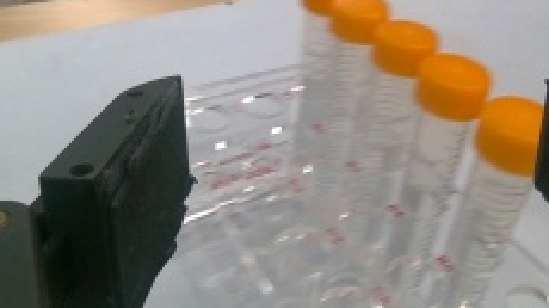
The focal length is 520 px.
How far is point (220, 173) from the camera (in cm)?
18.0
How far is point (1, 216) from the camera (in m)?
0.063
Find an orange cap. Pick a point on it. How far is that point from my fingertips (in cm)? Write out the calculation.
Where the fingertips would meet: at (355, 111), depth ≈ 11.2 cm
Orange cap: at (452, 87), depth ≈ 14.2 cm
Forward = object depth - fingertip depth = 14.2 - 11.2 = 3.0 cm
Right of the fingertips ≈ 2.9 cm
Down from the fingertips ≈ -0.6 cm
Straight-line distance = sqrt(forward^2 + right^2 + down^2) = sqrt(3.0^2 + 2.9^2 + (-0.6)^2) = 4.2 cm
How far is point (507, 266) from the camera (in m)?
0.244
